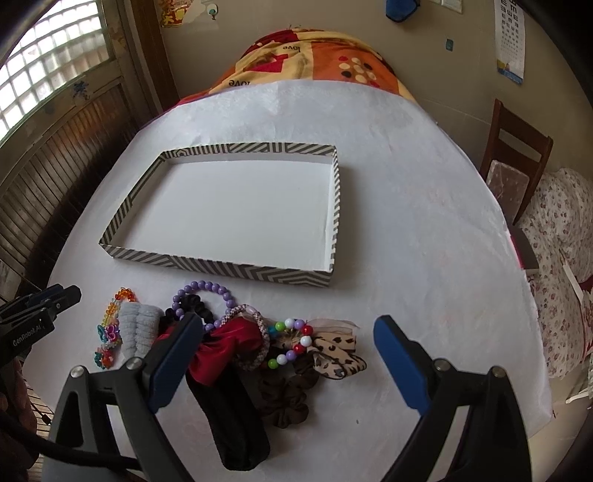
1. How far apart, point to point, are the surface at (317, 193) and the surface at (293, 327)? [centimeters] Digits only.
19.9
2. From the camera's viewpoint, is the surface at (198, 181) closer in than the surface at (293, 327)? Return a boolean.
False
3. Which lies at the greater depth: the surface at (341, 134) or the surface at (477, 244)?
surface at (341, 134)
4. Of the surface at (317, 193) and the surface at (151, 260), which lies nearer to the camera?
surface at (151, 260)
